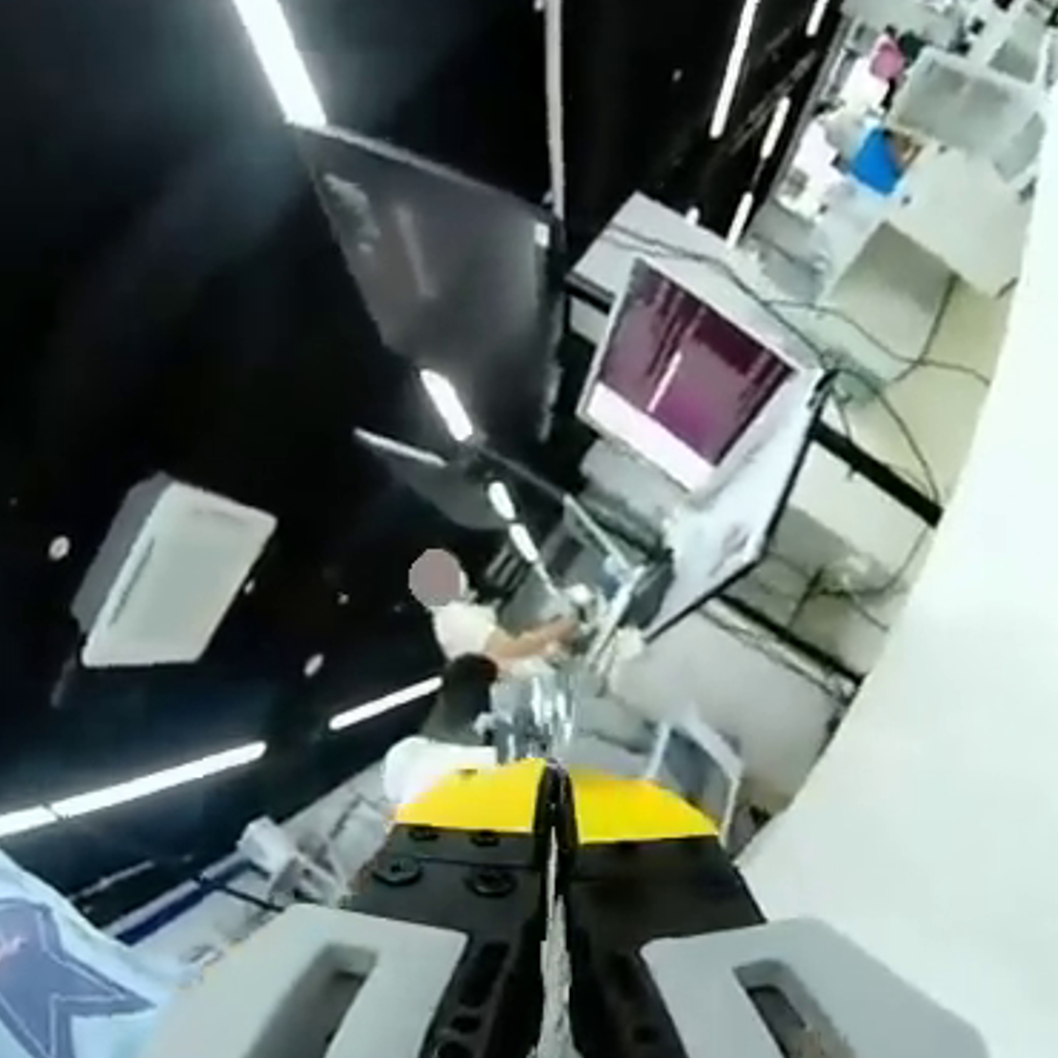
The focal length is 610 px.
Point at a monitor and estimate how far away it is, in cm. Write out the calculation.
Pixel: (684, 376)
Opposite edges: (607, 326), (749, 422)
Size in the image = √((749 - 607)² + (422 - 326)²) = 171 px
Physical size ≈ 21.7 cm
Depth = focal length · physical size / size in the image = 610 · 21.7 / 171 = 77.4 cm
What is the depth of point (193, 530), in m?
2.28
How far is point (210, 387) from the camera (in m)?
2.27
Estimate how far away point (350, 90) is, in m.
2.02
